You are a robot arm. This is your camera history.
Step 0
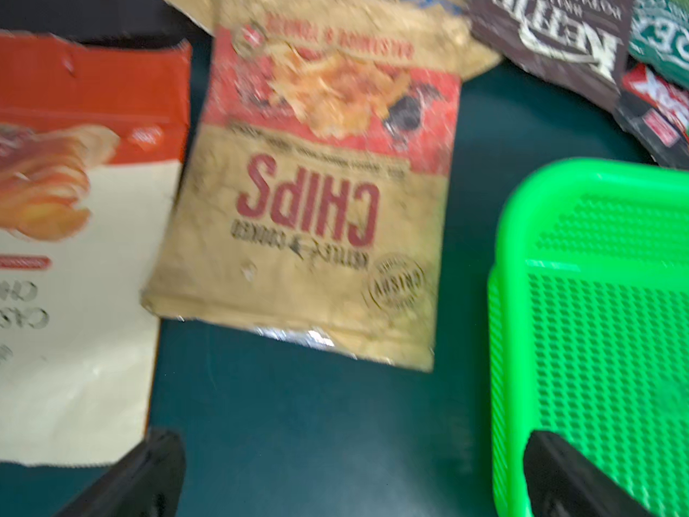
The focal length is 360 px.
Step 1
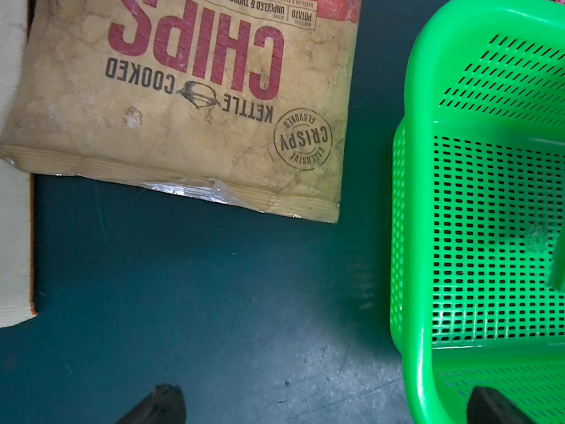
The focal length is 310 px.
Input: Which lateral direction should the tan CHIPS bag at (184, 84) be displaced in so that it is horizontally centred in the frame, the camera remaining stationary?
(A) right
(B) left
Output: A
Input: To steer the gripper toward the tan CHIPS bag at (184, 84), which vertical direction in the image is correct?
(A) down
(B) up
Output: B
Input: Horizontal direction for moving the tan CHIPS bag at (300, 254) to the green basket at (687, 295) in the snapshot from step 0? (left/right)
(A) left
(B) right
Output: B
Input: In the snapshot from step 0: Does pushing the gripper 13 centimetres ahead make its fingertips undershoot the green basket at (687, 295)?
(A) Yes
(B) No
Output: A
